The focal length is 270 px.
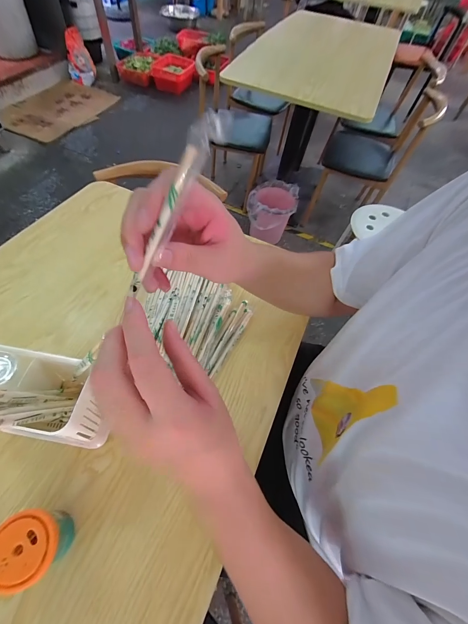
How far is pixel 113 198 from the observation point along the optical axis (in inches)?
24.32

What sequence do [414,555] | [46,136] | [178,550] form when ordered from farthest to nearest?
[46,136] > [178,550] > [414,555]

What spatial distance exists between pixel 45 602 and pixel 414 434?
0.400 meters

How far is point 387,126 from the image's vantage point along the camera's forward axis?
161.1 cm

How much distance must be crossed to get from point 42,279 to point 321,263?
0.476 metres

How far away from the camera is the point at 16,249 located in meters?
0.493

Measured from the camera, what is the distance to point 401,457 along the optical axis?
0.732ft

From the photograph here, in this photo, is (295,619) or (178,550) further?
(178,550)

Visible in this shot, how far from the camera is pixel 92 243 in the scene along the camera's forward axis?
526mm

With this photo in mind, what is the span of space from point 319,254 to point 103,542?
1.513ft

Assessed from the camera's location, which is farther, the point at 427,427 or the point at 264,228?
the point at 264,228

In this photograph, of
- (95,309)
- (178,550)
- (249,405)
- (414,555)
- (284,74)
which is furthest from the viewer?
(284,74)

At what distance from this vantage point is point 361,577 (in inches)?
9.71

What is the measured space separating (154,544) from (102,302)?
35.7 centimetres

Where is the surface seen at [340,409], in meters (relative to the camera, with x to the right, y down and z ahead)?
(0.132, 0.124, 0.344)

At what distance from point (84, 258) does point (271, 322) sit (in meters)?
0.378

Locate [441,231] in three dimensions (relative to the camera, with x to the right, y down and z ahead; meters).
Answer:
(0.203, -0.079, 0.279)

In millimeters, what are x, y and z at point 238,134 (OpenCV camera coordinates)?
(13, -887, 1370)

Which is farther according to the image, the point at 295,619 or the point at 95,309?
the point at 95,309

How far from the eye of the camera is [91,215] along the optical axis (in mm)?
583

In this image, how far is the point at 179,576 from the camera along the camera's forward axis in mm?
279

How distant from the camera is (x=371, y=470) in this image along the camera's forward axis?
0.247 m

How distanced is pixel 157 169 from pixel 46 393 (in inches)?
27.94
